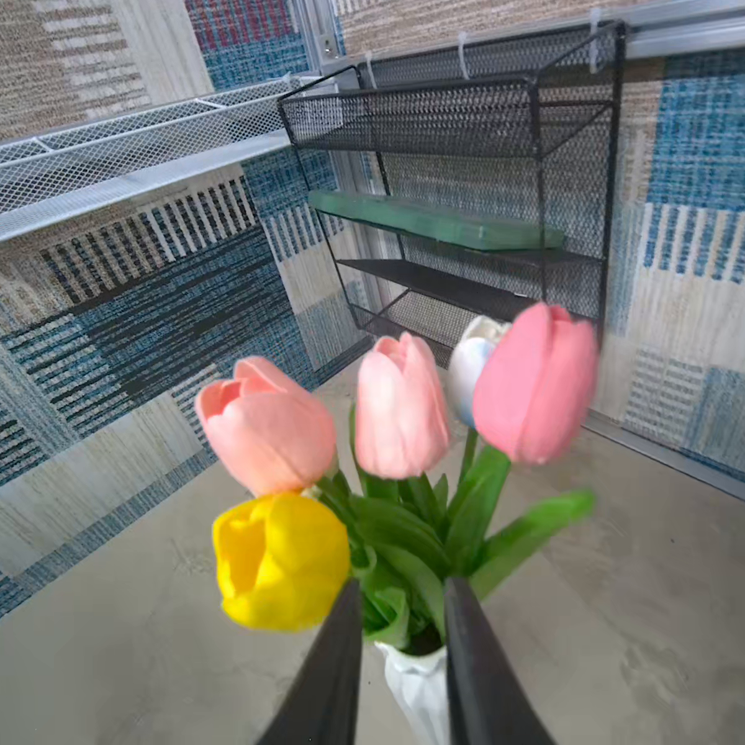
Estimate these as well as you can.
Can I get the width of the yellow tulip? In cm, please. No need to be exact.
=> 4
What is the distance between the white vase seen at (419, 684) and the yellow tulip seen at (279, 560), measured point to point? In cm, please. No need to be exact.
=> 17
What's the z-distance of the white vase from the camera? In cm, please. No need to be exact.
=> 22
